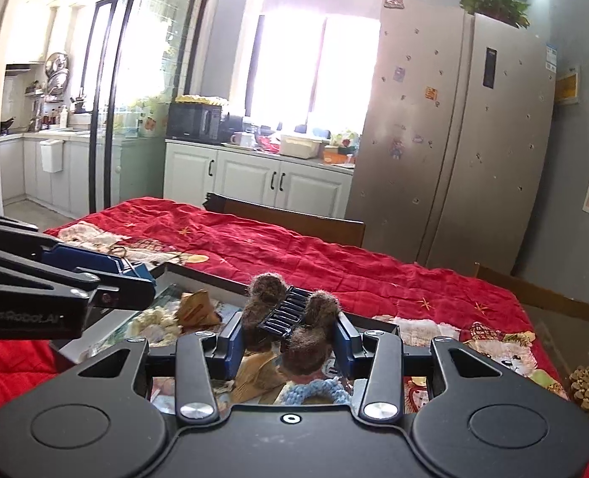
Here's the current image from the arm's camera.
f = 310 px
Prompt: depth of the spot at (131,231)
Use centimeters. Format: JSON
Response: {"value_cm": 57.2}

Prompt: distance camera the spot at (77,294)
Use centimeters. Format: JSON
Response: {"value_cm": 10.0}

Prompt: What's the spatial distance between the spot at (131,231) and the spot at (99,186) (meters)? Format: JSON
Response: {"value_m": 1.563}

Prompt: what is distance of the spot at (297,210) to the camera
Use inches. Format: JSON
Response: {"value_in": 76.1}

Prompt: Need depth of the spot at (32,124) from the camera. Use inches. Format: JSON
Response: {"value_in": 102.7}

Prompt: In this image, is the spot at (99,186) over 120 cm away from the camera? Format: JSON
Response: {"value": true}

